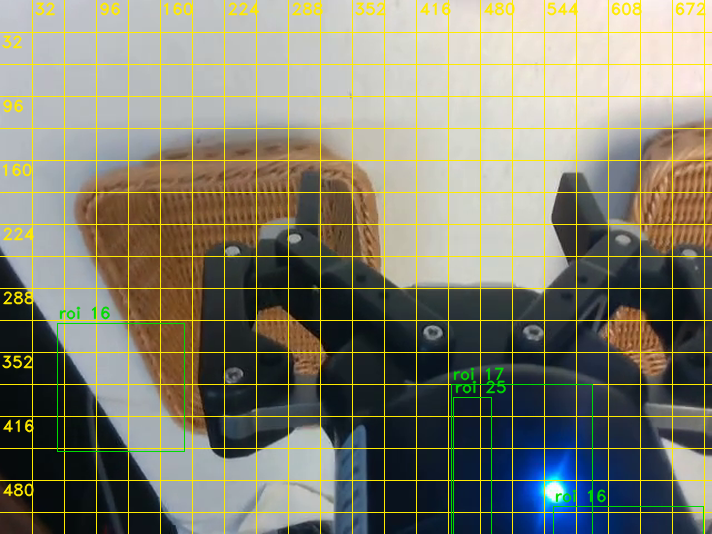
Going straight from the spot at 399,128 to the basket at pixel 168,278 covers 22.4 cm.
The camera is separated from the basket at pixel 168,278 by 55.3 cm.
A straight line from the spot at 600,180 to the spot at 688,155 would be 9.5 cm long.
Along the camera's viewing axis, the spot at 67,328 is 62.2 cm out.
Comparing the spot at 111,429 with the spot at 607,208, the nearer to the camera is the spot at 607,208.
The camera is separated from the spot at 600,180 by 52.8 cm.
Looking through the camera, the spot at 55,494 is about 106.2 cm away.
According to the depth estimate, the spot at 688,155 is 43.6 cm from the camera.
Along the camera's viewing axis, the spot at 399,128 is 48.7 cm out.
